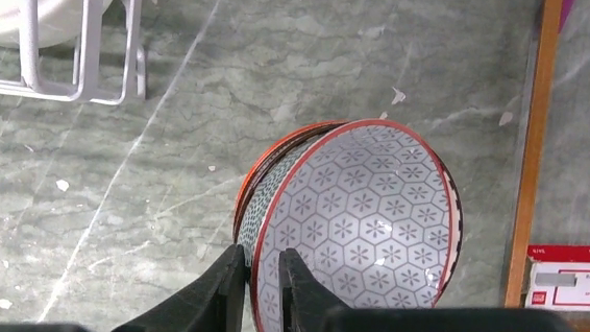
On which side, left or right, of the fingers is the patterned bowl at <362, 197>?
Right
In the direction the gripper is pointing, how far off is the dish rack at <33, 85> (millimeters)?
27 millimeters
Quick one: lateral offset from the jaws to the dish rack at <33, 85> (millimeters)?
Left by 73 millimeters
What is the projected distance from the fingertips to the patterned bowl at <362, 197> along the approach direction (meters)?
0.052 meters
